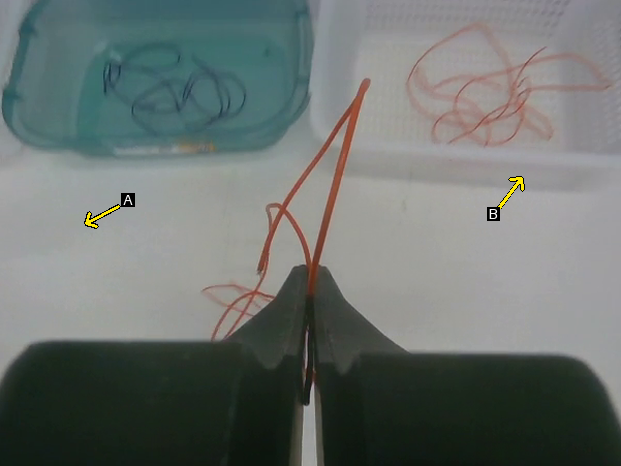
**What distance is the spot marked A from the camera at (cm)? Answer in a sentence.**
The camera sees the spot marked A at a depth of 51.7 centimetres.

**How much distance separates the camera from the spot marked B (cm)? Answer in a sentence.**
Measured from the camera, the spot marked B is 50.0 centimetres away.

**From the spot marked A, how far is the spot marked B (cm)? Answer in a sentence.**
The vector from the spot marked A to the spot marked B has a length of 54.4 centimetres.

